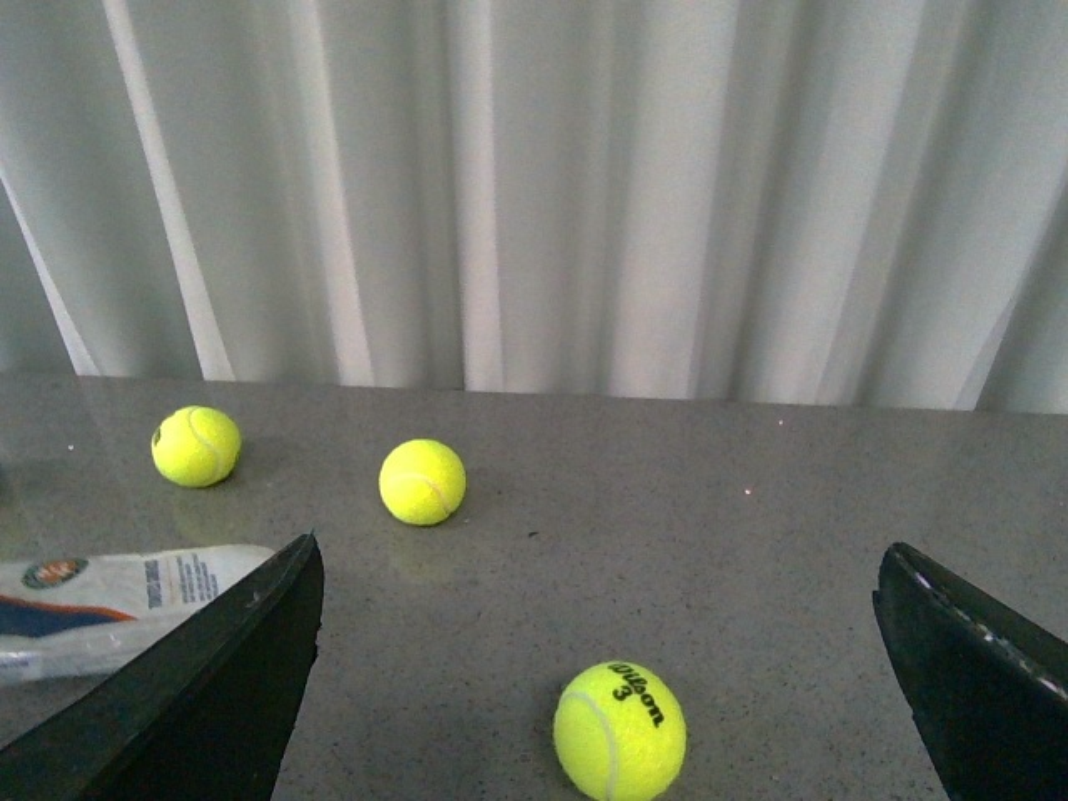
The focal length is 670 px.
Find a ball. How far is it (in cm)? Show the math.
Location: (618, 728)
Opposite edges: (553, 730), (686, 730)
Size in the image = 686 - 553 = 133 px
Physical size ≈ 6.7 cm
Depth = focal length × physical size / size in the image = 670 × 6.7 / 133 = 33.8 cm
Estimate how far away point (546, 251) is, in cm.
65.2
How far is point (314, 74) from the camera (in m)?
0.566
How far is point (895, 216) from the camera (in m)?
0.619
